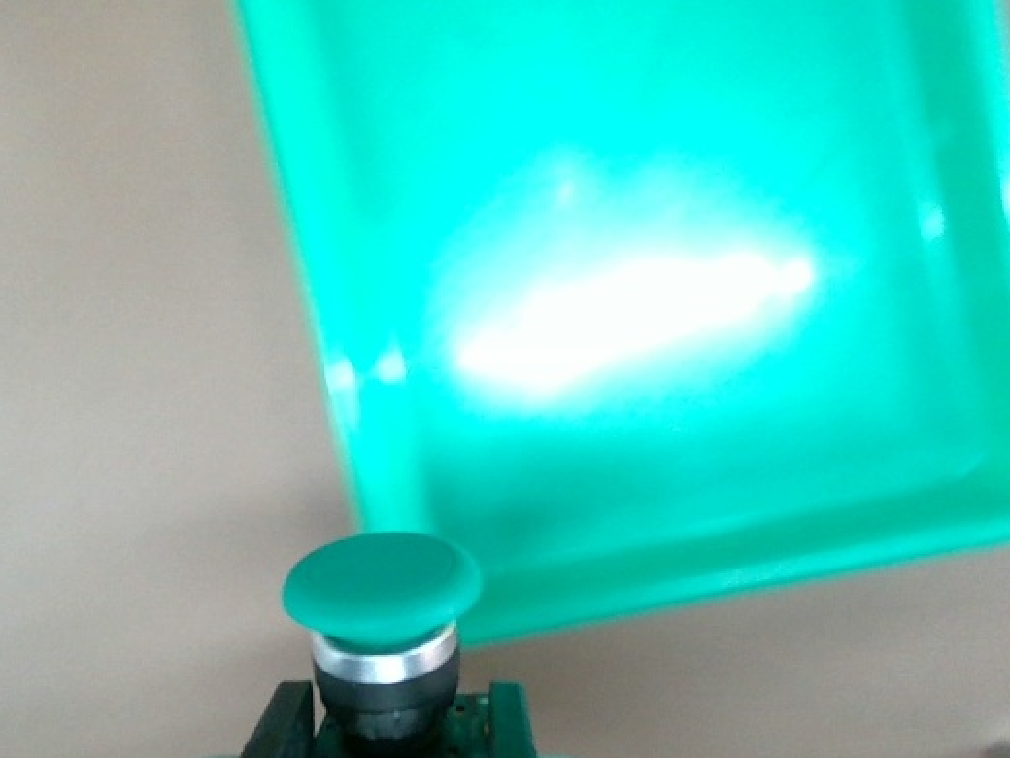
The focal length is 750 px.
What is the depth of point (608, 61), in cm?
28.4
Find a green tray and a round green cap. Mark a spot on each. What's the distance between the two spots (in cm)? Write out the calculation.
Green tray: pixel (678, 273), depth ≈ 28.7 cm
Round green cap: pixel (377, 593), depth ≈ 14.7 cm
Offset across the image ≈ 14.0 cm
Depth offset = 28.7 - 14.7 = 14.0 cm
Straight-line distance = √(offset across the image² + depth offset²) = √(14.0² + 14.0²) = 19.8 cm
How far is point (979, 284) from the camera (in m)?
0.265
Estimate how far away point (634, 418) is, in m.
0.294
